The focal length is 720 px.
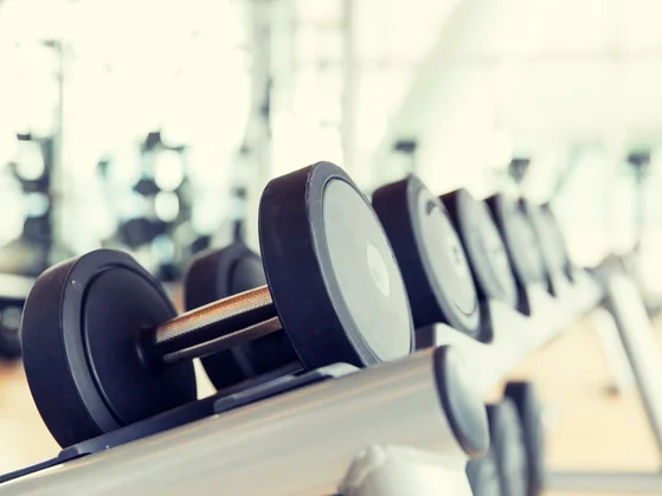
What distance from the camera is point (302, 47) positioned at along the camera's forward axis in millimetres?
4170

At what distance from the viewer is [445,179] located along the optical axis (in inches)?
120

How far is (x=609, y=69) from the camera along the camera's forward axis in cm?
538

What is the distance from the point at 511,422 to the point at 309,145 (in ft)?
7.83

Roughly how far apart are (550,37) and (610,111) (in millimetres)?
1013

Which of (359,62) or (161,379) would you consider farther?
(359,62)

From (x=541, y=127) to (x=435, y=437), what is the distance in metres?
6.69

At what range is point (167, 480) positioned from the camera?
0.42 metres

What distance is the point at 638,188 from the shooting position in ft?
17.4

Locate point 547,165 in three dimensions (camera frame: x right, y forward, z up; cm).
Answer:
(163, 543, 62)

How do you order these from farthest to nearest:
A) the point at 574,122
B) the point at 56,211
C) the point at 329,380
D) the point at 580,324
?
1. the point at 574,122
2. the point at 580,324
3. the point at 56,211
4. the point at 329,380

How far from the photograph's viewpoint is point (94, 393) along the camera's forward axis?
0.58m

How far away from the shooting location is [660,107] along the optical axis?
19.8 feet

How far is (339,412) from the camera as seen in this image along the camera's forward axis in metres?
0.40

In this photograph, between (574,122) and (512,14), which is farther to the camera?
(574,122)

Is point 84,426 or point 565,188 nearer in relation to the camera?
point 84,426

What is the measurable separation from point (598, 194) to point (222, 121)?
8.85 ft

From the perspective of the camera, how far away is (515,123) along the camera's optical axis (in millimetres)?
6435

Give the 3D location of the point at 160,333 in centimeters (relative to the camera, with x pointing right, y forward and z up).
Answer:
(-16, 66, -8)

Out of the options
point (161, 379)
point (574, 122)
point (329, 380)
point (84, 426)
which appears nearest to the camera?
point (329, 380)

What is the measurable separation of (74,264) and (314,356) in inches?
9.6

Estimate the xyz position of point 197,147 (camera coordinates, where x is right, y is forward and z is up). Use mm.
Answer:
(-820, 4392, 617)

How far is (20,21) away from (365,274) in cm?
319
